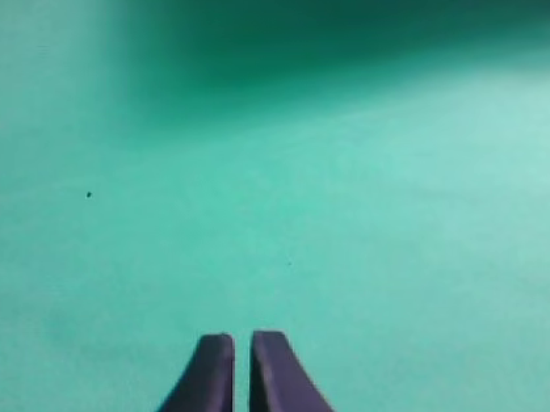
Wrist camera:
**In this picture, how far from the camera is the surface at (118,228)? Measure in centimeters. Return JSON.**
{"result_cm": 35}

**Given the surface at (450,366) and the surface at (125,176), return the one farther from the camera. Return JSON.**
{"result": "surface at (125,176)"}

**Depth of the surface at (280,267) from the viewer? Measure in centimeters. Return JSON.**
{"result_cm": 31}

**Depth reading at the surface at (408,253)? Measure in centimeters. Return JSON.**
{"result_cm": 31}

**Of the two, the surface at (457,168) and the surface at (4,327), which one is farther back? Return JSON.**
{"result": "surface at (457,168)"}

**What's the length of the vector from the surface at (457,168) to the surface at (125,176)? Measure in centimeters. Return JSON.**
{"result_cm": 19}

**How far apart are the surface at (408,253) and the surface at (118,228) in real space, point to point? Measure in centimeters. Return JSON.**
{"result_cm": 15}

**Tell me the distance between the surface at (4,327) and the surface at (280,267). Measure in centimeters. Return JSON.**
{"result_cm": 13}

